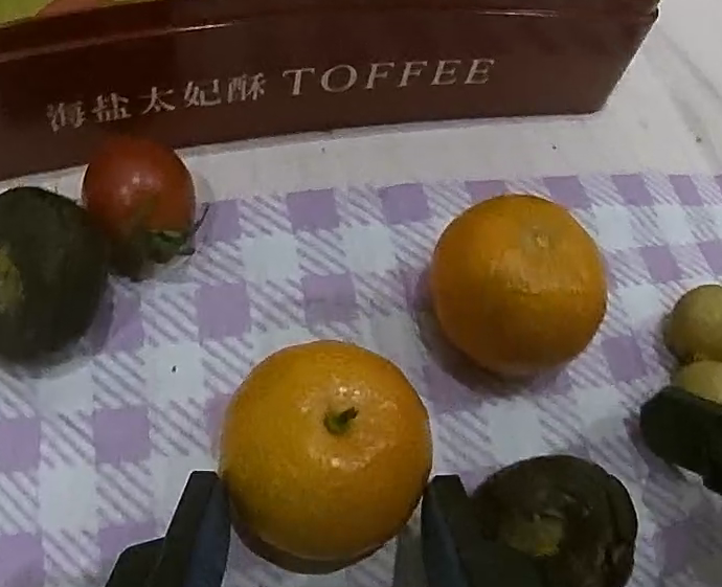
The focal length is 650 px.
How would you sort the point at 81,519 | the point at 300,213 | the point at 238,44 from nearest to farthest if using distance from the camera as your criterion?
1. the point at 81,519
2. the point at 238,44
3. the point at 300,213

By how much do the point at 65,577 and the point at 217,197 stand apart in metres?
0.101

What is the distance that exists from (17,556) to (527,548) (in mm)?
105

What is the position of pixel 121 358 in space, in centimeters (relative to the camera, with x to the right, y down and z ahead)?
(-5.5, 1.5, 14.0)

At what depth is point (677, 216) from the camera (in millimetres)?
192

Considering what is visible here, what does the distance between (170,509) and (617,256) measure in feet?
0.456

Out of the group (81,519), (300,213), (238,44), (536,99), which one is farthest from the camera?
(536,99)

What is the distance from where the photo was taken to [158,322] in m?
0.145

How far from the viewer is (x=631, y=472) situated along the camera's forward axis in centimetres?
14.8

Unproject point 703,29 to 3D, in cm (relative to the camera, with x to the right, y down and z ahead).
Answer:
(16.3, -12.5, 25.6)

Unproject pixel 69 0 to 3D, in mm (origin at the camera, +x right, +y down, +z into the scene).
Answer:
(-82, -85, 157)

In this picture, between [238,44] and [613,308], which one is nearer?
[238,44]

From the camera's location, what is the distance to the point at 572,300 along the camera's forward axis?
134 millimetres

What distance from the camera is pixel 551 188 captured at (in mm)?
185

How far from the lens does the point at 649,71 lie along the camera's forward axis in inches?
8.98

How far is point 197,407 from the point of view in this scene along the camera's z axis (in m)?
0.138

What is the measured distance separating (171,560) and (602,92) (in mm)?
189

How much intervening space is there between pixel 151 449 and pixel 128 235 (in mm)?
48

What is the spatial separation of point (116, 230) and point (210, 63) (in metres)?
0.047

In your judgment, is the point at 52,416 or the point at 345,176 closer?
the point at 52,416

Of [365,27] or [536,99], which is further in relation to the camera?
[536,99]

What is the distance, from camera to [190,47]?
140 millimetres

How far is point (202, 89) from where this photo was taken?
0.153 m
